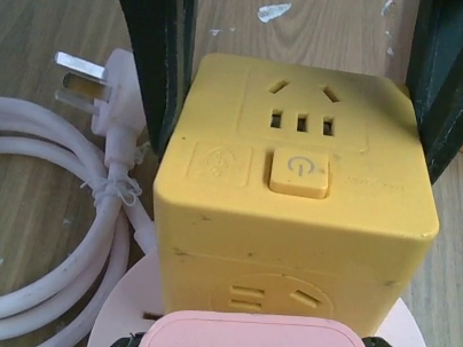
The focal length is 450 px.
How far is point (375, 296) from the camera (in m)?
0.10
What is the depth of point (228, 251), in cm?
9.9
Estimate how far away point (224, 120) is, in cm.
10.6
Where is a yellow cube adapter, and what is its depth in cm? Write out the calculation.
Location: (295, 209)
Endpoints: (157, 177), (435, 212)
Size in pixels = √((435 - 157)² + (212 - 177)²) = 280 px
True size ≈ 5.9 cm
Depth = focal length × true size / size in pixels = 450 × 5.9 / 280 = 9.5 cm
